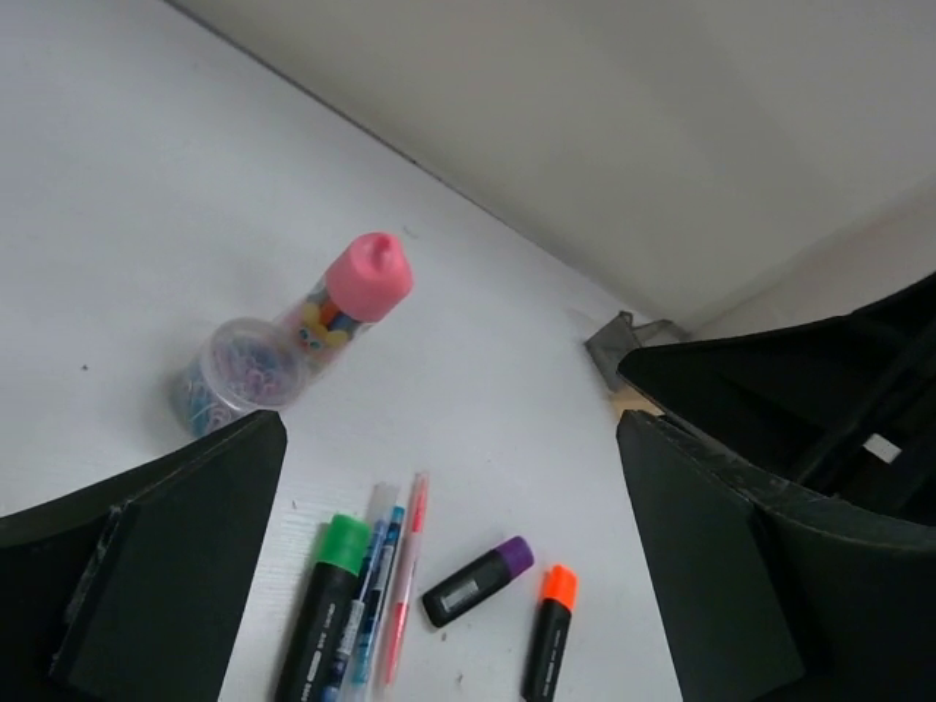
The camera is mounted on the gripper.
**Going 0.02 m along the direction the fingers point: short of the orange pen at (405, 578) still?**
Yes.

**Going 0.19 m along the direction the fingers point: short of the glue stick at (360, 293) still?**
No.

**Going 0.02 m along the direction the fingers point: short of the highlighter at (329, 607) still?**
No.

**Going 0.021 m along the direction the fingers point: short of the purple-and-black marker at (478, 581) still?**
Yes.

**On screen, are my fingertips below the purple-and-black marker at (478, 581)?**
No.

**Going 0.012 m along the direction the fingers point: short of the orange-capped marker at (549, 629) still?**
Yes.

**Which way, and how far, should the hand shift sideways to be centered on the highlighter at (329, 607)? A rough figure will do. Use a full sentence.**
For the fingers to line up with the highlighter at (329, 607), the hand should shift 7 cm left.

